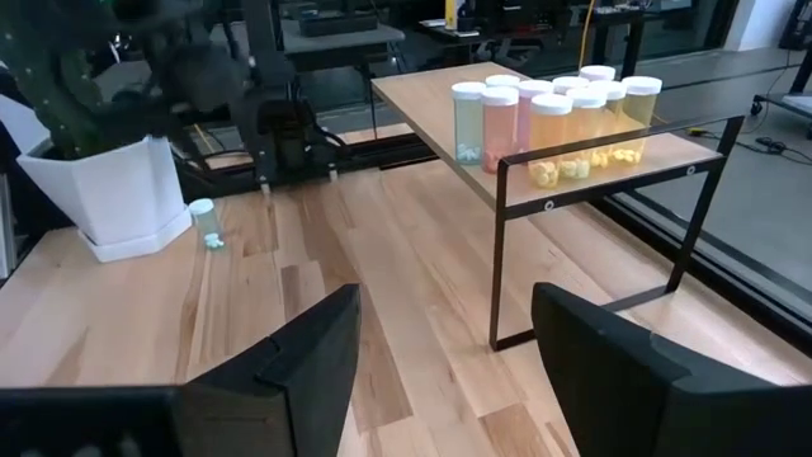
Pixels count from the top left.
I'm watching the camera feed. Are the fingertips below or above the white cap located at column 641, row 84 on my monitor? below
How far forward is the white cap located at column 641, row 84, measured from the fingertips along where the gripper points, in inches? 8.4 inches
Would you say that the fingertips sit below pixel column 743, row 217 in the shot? yes
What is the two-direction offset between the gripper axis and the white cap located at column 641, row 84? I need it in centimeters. 15.1 centimeters to the right and 4.9 centimeters up
